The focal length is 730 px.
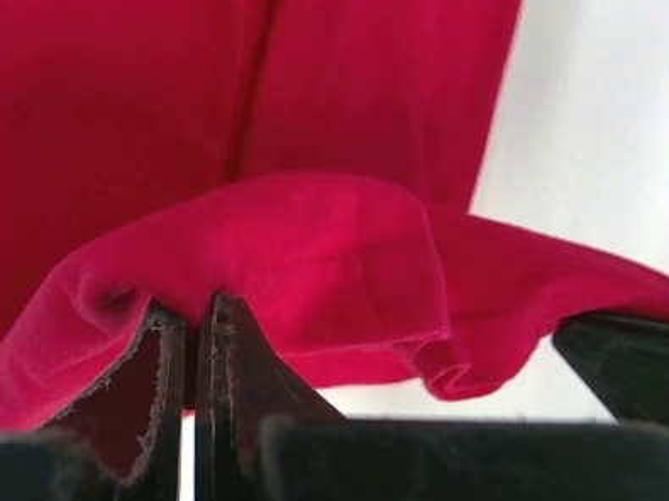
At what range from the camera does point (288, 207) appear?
0.495 ft

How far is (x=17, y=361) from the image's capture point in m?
0.179

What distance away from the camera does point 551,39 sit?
1.096 ft

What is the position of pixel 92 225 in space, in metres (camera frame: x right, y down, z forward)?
(-0.080, -0.008, 0.233)

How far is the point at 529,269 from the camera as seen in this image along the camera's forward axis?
213mm

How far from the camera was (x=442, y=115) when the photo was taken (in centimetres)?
30.5

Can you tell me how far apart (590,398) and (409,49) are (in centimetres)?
27.2

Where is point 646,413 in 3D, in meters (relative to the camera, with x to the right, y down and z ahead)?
(0.088, 0.047, 0.229)

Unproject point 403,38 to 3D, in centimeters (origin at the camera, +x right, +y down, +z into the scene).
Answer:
(2.5, -8.0, 27.7)

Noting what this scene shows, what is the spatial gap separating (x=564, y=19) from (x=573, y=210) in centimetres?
9.9

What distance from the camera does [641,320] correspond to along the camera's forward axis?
9.02 inches

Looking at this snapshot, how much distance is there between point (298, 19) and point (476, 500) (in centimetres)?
23.5

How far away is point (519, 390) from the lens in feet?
1.376

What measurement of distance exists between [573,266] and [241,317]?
0.126 m

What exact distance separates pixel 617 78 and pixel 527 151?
0.061 metres

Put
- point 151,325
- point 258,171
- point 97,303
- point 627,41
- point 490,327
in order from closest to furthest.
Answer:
point 151,325, point 97,303, point 490,327, point 258,171, point 627,41

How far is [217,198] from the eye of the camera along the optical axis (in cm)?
14.5

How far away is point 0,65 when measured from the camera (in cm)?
20.0

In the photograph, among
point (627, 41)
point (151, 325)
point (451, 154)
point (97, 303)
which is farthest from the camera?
point (627, 41)

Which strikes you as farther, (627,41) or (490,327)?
(627,41)

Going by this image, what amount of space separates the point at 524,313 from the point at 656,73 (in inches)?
8.88

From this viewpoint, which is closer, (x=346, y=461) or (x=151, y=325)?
(x=346, y=461)

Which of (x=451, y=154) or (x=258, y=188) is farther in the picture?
(x=451, y=154)
